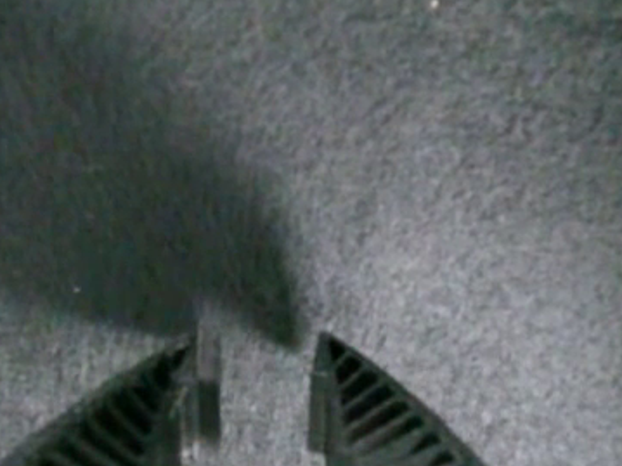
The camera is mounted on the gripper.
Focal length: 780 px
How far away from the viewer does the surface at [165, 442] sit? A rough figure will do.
0.11 m
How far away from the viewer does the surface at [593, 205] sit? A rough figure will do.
0.13 m
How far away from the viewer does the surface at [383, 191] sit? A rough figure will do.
0.13 m
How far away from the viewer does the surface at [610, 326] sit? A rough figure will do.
0.14 m
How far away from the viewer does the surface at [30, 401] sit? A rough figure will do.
0.14 m
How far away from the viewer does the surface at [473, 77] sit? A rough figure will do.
0.13 m
